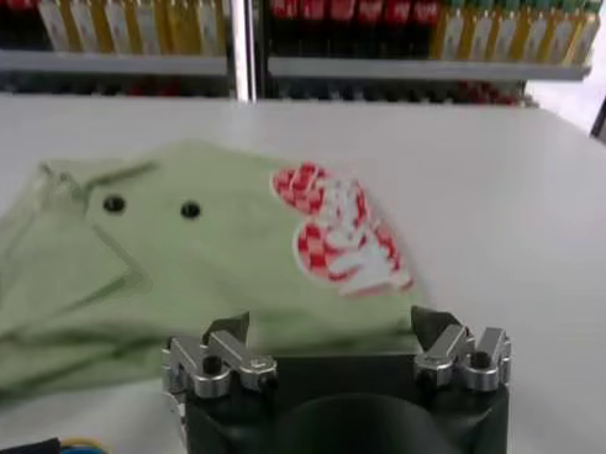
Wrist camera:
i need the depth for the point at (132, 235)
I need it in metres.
0.265 metres
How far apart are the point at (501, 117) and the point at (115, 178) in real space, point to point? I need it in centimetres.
50.6 centimetres
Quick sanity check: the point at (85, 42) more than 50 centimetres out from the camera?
yep
